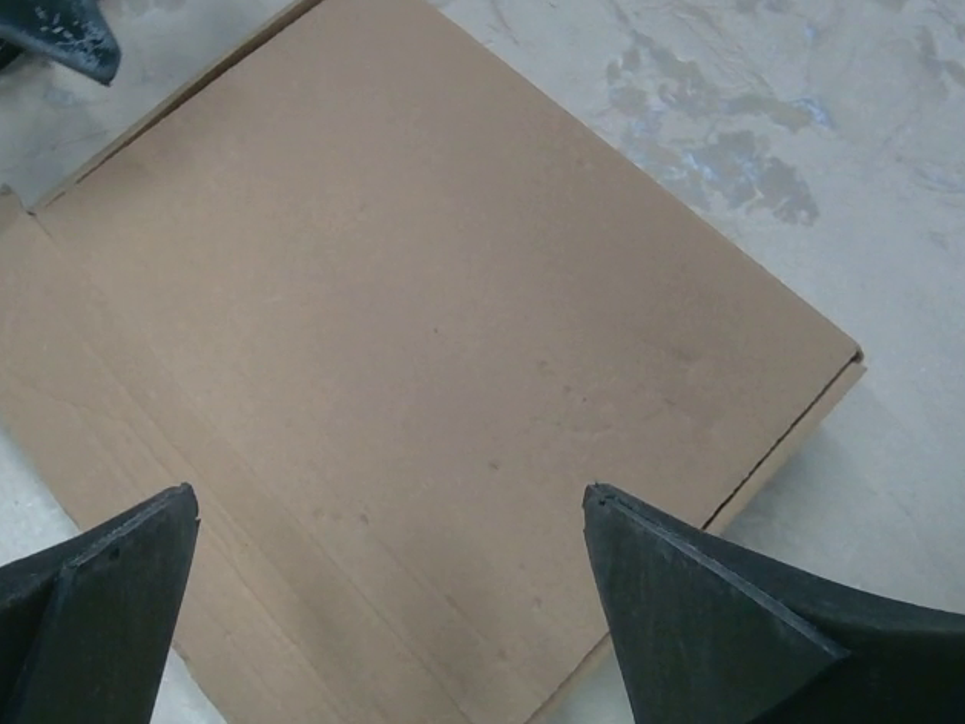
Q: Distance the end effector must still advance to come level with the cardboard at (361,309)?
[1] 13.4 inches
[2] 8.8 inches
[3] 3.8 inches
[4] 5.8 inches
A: 3
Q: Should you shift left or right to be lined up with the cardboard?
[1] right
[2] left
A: 2
